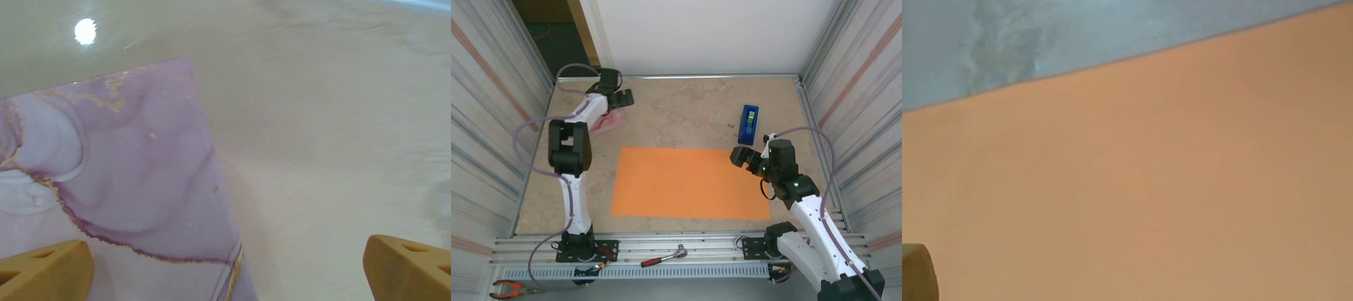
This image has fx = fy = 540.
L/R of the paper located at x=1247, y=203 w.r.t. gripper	Right
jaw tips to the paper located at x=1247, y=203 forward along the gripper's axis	13.9 cm
